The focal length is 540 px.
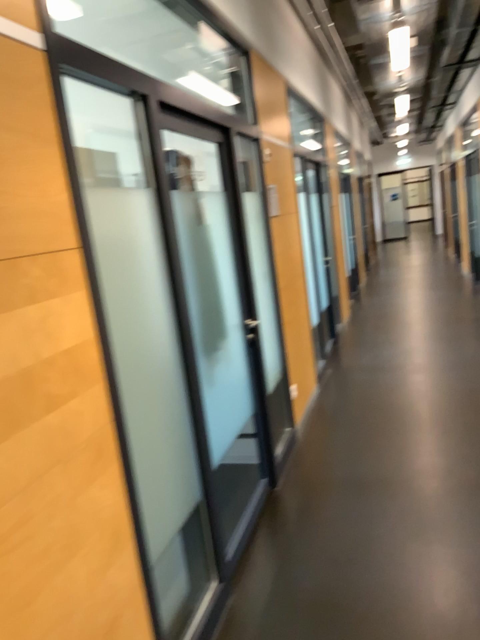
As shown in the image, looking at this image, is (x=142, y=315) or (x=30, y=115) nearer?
(x=30, y=115)

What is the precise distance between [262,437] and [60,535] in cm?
197

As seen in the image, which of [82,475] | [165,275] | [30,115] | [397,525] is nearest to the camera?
[30,115]

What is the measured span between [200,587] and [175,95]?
200 centimetres

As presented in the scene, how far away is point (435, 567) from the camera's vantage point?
2330 millimetres

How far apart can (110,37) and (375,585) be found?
3.88m

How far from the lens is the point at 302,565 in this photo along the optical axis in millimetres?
2457

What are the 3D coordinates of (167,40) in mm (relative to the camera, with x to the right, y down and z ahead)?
(-518, -1980, 3898)

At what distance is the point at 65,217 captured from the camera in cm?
141

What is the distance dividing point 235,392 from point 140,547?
4.50ft

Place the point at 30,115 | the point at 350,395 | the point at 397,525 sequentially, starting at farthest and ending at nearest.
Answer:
1. the point at 350,395
2. the point at 397,525
3. the point at 30,115

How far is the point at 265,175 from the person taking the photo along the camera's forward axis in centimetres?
364

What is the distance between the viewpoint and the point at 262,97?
11.9 ft

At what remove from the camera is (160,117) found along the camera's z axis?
7.00 ft

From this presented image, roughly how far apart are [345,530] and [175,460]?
1.15 m

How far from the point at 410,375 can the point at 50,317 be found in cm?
411

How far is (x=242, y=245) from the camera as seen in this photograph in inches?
123

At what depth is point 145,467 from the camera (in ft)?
5.87

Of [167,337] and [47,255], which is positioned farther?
[167,337]

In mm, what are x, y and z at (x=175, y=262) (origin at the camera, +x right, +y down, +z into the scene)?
(-247, -195, 2080)

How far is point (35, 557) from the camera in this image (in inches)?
47.6

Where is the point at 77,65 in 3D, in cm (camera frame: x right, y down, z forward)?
(-47, -72, 157)

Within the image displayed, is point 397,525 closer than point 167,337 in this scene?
No
